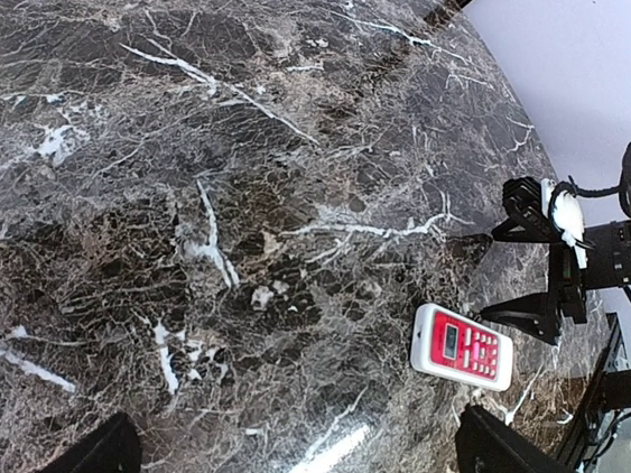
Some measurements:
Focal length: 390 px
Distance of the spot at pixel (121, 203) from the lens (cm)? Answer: Roughly 20.3 centimetres.
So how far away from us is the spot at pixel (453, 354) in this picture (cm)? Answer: Roughly 28.5 centimetres.
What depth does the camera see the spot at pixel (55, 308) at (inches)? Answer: Roughly 6.6 inches.
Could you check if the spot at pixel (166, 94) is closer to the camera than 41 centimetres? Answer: Yep.
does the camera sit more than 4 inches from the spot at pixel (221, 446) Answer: Yep.
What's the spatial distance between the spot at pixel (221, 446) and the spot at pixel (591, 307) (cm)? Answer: Roughly 61.5 centimetres.
